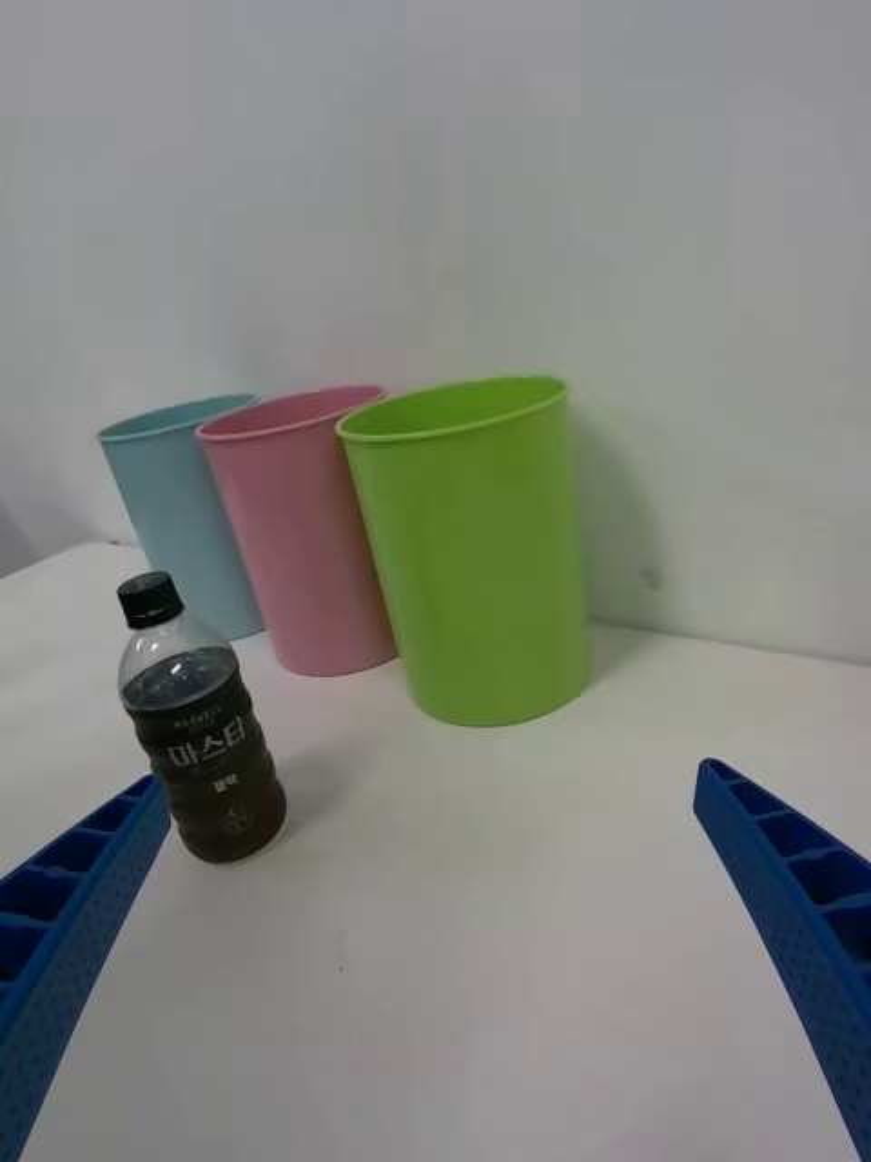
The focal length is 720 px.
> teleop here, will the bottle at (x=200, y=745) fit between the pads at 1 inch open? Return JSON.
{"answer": false}
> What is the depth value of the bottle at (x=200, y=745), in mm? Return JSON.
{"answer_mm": 404}
